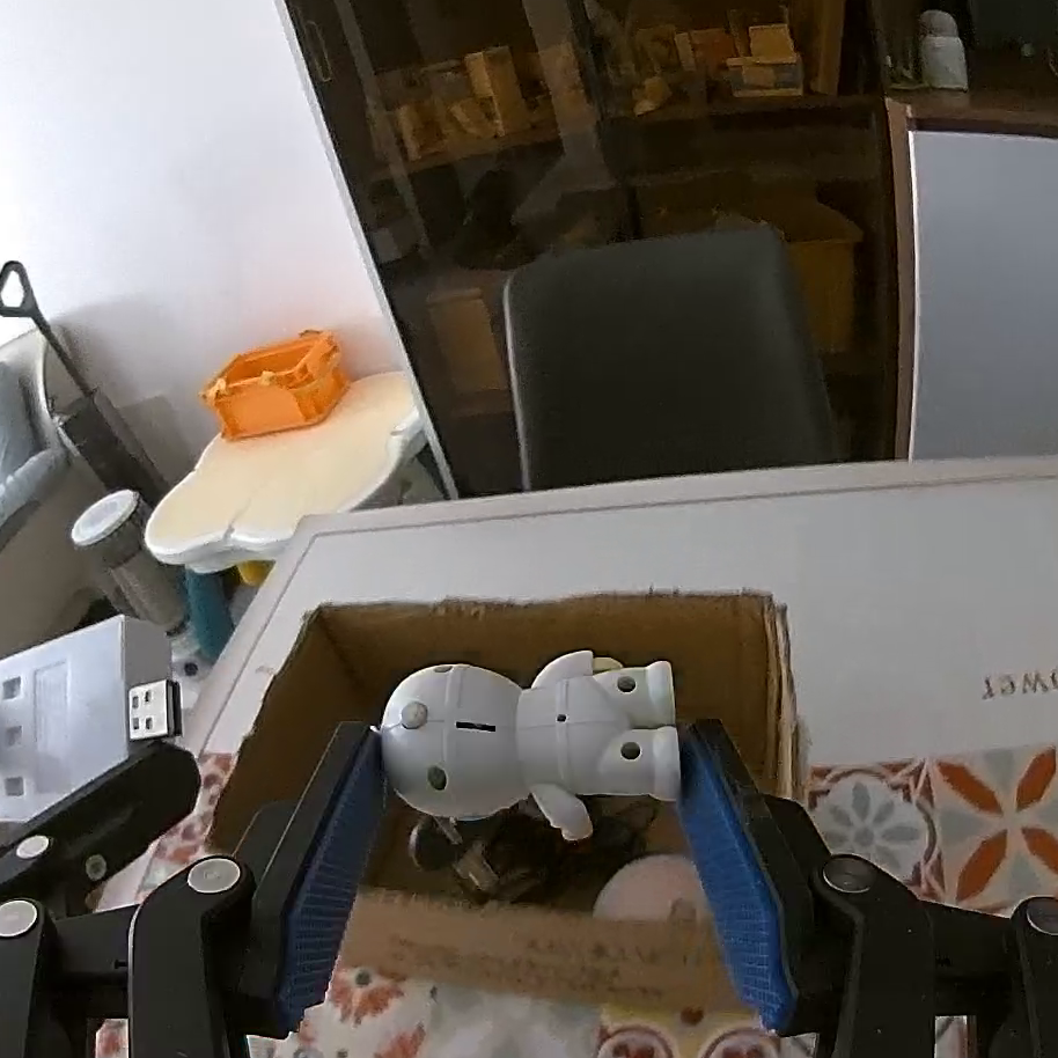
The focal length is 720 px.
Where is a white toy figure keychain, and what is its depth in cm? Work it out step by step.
Position in the image: (470, 744)
Edge pixels: (384, 764), (676, 735)
Size in pixels = sqrt((676 - 384)**2 + (764 - 735)**2) = 293 px
True size ~ 4.7 cm
Distance = focal length * true size / size in pixels = 720 * 4.7 / 293 = 11.5 cm
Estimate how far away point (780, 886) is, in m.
0.075
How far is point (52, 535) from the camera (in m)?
1.686
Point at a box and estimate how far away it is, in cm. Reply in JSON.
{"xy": [727, 646], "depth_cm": 31.8}
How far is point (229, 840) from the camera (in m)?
0.273
